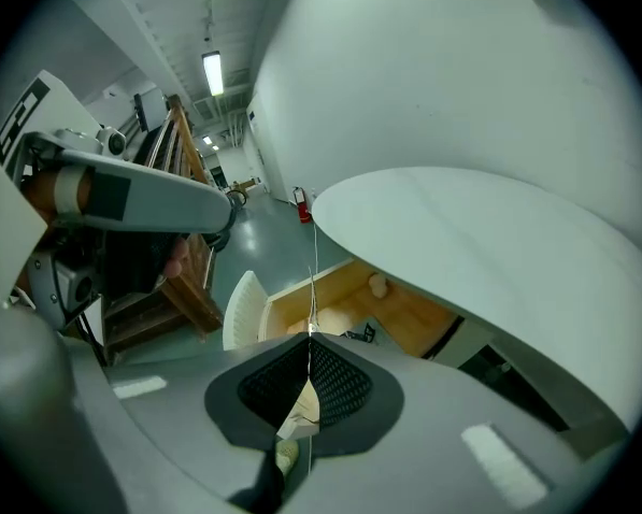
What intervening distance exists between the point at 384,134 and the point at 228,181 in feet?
16.20

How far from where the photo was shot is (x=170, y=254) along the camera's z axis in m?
0.09

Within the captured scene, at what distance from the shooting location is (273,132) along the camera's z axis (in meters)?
1.92

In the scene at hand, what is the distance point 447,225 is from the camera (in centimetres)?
17.2

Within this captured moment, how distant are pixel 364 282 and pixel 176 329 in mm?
1574

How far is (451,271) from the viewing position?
0.12 metres

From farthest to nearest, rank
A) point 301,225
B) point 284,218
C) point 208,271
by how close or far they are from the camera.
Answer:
point 284,218, point 301,225, point 208,271

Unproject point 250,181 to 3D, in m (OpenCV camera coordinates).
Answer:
(-2.109, -2.281, 4.378)

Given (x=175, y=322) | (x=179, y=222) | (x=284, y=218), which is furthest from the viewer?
(x=284, y=218)

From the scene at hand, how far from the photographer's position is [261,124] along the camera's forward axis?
2.18 m

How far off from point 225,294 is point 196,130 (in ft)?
14.59

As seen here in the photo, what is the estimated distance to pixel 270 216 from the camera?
2.66 meters

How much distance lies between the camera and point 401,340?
0.975 feet

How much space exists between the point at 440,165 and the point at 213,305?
154.7 centimetres

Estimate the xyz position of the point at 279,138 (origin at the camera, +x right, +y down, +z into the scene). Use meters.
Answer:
(-0.542, -1.583, 1.846)

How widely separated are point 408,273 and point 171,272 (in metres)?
0.18

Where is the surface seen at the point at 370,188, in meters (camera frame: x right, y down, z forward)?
(0.110, -0.150, 0.338)

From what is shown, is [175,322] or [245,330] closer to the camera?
[245,330]

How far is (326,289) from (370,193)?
22.7cm

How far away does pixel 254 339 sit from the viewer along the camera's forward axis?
258 mm

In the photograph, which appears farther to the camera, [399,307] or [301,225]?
[301,225]

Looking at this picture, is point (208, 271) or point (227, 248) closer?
point (208, 271)

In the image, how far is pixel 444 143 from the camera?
432 mm
